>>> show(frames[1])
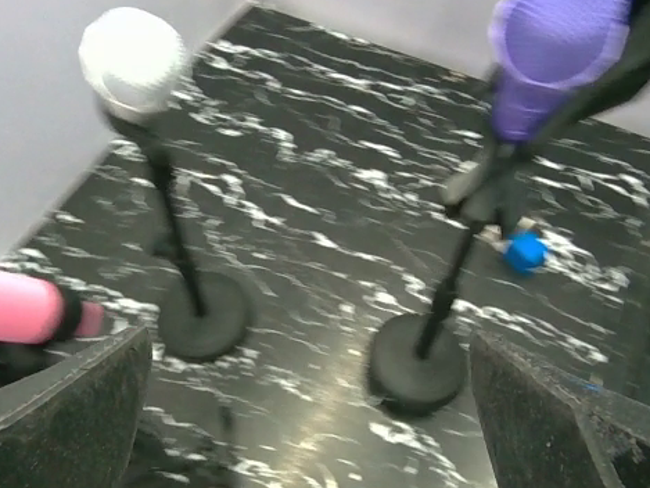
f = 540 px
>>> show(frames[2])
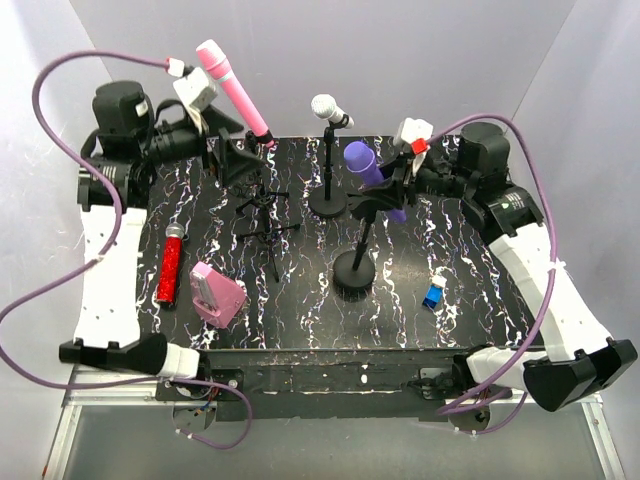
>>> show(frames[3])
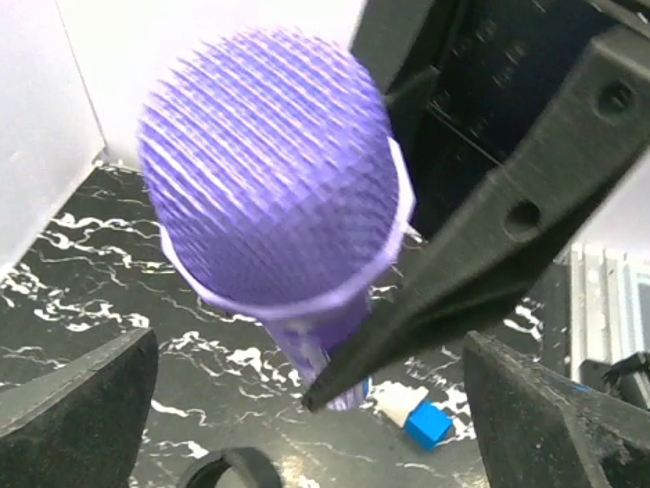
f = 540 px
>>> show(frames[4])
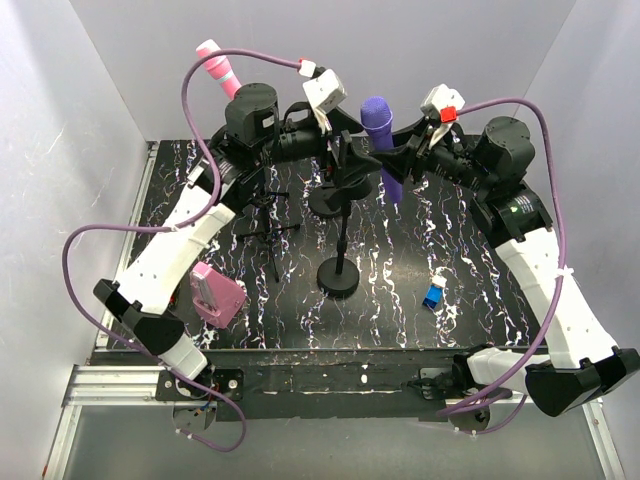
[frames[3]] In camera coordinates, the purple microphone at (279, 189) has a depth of 3.2 in.
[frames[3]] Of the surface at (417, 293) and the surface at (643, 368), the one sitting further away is the surface at (643, 368).
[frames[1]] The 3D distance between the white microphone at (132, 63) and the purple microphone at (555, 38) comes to 7.6 in.
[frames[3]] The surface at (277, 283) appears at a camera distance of 3.8 in.
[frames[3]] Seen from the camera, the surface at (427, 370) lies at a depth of 25.7 in.
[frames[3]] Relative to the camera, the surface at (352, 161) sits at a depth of 3.3 in.
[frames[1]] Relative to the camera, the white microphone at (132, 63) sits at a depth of 10.7 in.
